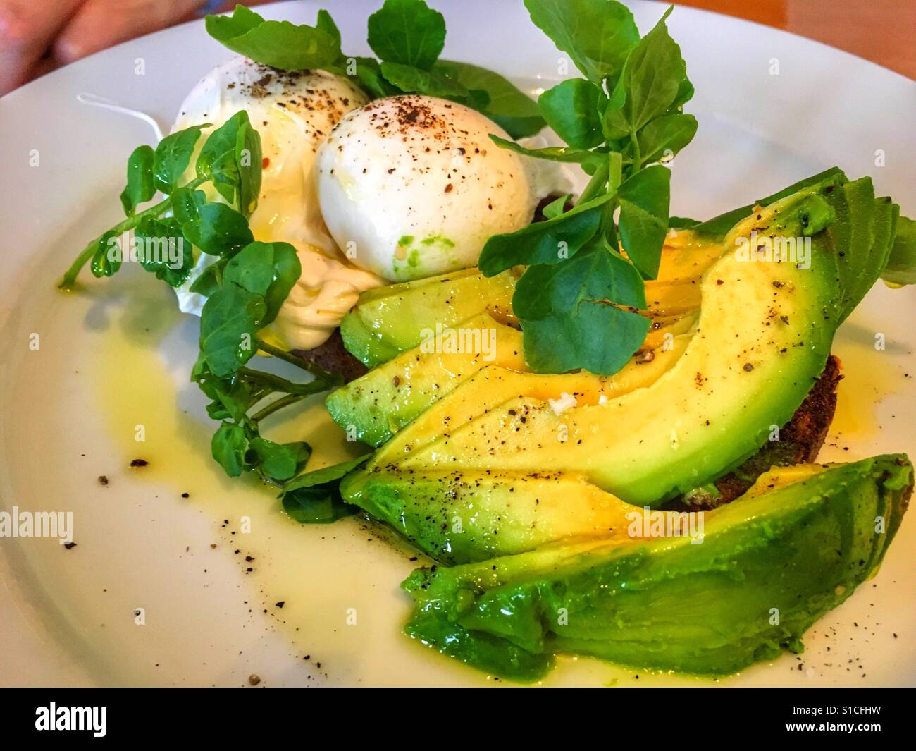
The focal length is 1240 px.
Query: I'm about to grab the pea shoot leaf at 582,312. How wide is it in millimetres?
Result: 24 mm
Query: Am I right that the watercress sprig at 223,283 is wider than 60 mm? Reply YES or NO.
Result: NO
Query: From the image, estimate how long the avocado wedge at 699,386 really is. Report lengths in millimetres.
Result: 106 mm
